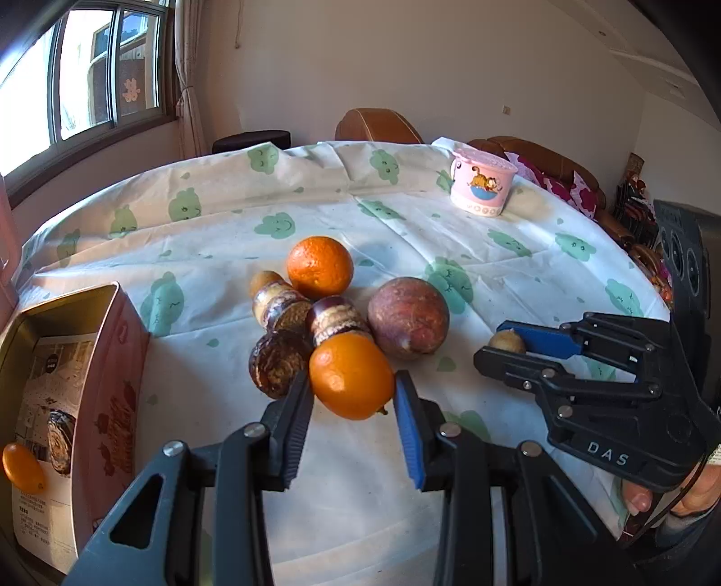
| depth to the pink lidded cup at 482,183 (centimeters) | 32.0 |
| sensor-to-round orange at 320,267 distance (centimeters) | 17.5 |
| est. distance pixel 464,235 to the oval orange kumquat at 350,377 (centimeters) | 26.1 |
